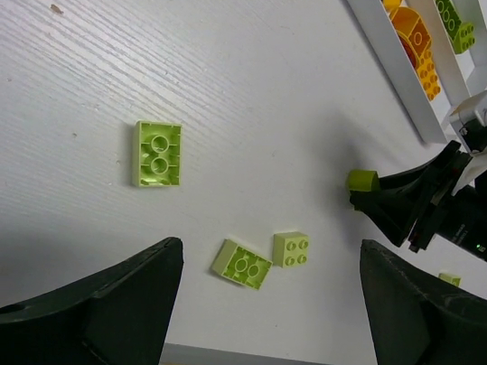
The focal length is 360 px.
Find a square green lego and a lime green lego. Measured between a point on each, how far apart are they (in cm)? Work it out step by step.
Square green lego: pixel (292, 244), depth ≈ 36.2 cm
Lime green lego: pixel (157, 140), depth ≈ 26.6 cm
Gap in the image plane ≈ 13.6 cm
Depth gap = 36.2 - 26.6 = 9.6 cm
Straight-line distance = √(gap in the image plane² + depth gap²) = √(13.6² + 9.6²) = 16.6 cm
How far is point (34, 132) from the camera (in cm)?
23.2
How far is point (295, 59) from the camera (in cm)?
34.1
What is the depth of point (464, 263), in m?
0.645
